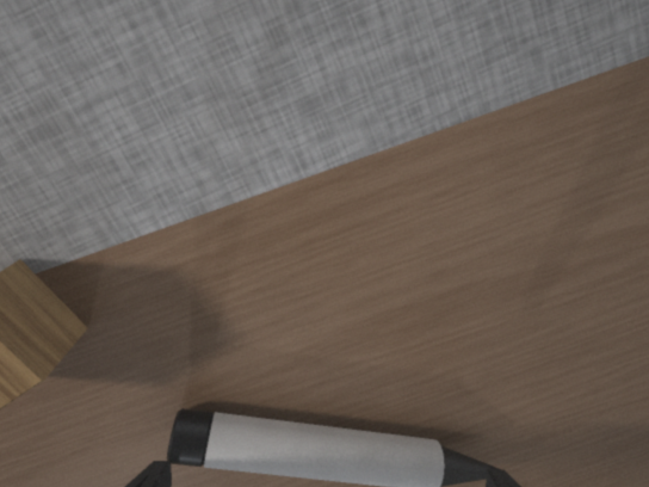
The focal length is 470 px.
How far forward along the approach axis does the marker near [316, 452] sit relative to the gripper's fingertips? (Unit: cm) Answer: 0.7 cm
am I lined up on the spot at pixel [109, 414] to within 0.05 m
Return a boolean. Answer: false
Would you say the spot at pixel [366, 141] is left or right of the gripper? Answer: right
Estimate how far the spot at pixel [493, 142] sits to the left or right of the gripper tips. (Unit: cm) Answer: right by 4.9 cm
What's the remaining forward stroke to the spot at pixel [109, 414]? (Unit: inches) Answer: 0.5 in
